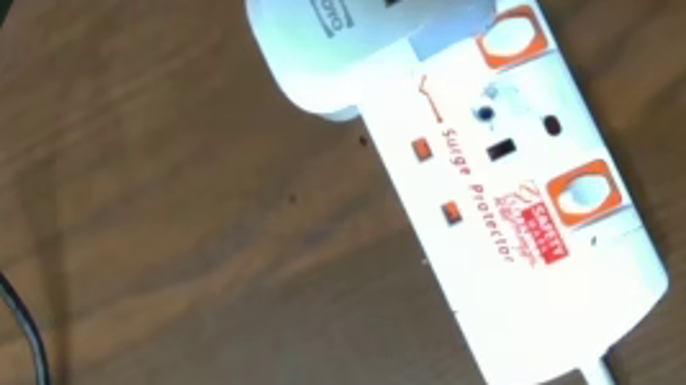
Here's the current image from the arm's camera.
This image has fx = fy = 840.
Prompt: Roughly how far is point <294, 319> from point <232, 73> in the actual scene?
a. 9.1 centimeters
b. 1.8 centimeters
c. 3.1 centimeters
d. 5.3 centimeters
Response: a.

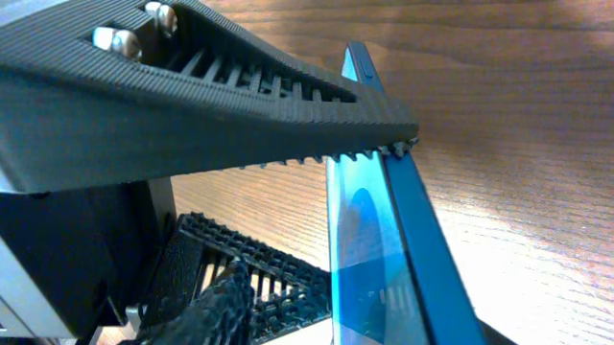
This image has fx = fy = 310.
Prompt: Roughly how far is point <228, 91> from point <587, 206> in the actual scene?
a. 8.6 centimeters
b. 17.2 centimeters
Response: b.

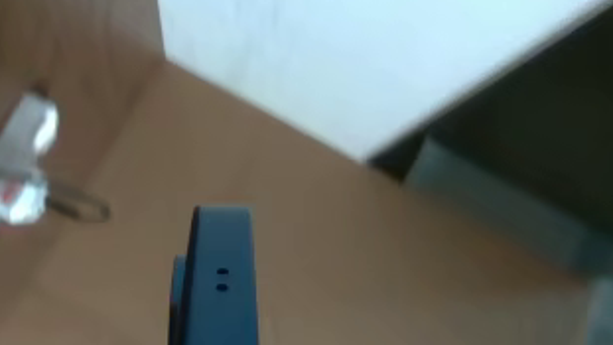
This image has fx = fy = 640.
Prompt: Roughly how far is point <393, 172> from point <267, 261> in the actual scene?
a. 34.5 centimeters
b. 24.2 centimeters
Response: b.

